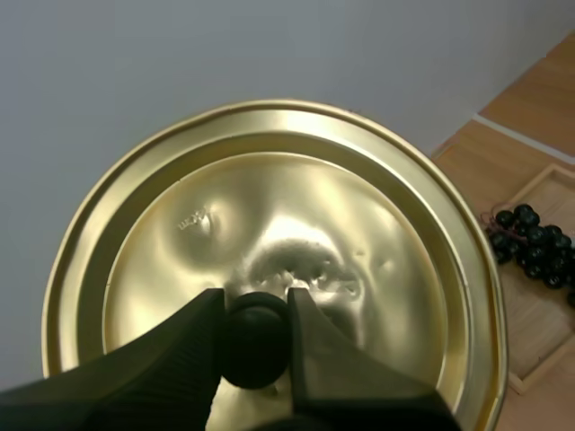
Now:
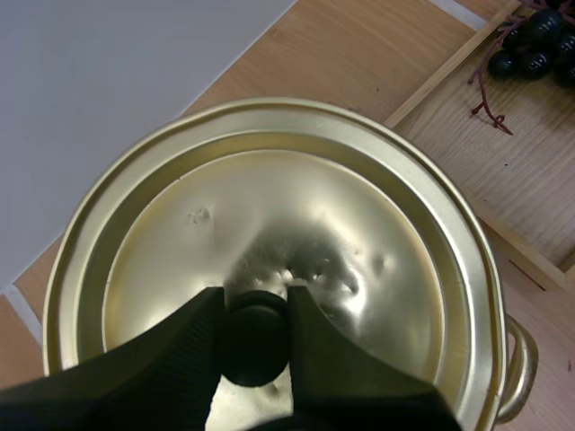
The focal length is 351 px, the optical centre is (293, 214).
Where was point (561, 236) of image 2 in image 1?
[525, 359]
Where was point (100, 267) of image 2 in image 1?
moved
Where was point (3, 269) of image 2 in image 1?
hidden
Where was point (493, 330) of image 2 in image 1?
moved
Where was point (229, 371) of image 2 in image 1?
on the gripper
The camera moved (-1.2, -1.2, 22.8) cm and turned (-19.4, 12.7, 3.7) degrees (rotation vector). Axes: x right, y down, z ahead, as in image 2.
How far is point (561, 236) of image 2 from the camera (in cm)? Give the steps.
Same point in image 1: (525, 359)
Lens distortion: small
Corrected for the turn = (525, 359) rotated by (19.4, -12.7, -3.7) degrees = (419, 214)
Shift in x = 419 - 561 = -142 px
Pixels from centre = 419 - 293 = 126 px
Depth = (focal length * move right - pixels from centre * move ahead) / shift = (351 * (-1.2) - 126 * 22.8) / (-142) = (-421.2 - 2872.8) / (-142) = -3294 / (-142) = 23.2 cm
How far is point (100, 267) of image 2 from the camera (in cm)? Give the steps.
Same point in image 1: it moved, so can't triangulate
Estimated depth: about 14.0 cm
